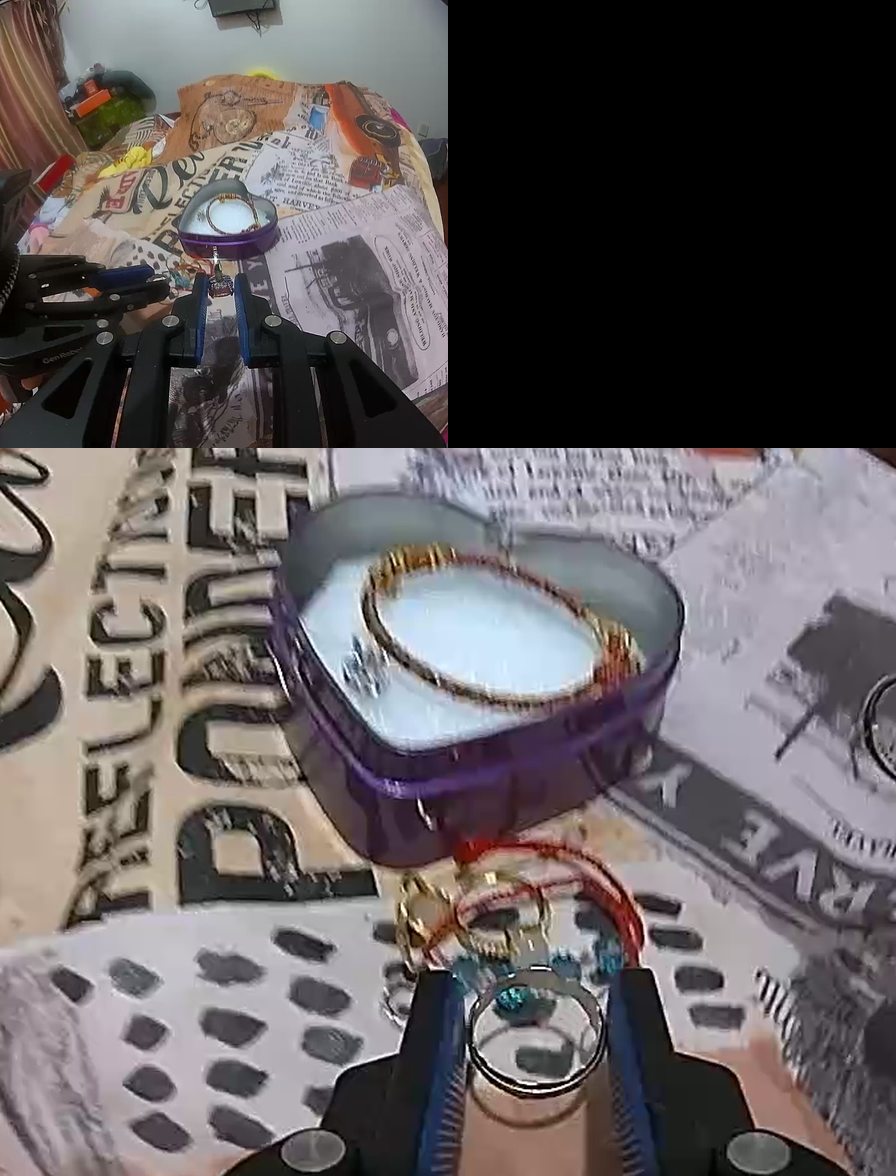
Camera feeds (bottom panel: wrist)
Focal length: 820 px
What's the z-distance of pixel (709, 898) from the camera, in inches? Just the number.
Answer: 6.8
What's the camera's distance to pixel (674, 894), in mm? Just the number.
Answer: 173
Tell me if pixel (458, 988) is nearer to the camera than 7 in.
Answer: Yes
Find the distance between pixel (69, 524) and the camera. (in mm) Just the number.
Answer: 260
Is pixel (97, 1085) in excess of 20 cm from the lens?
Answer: No
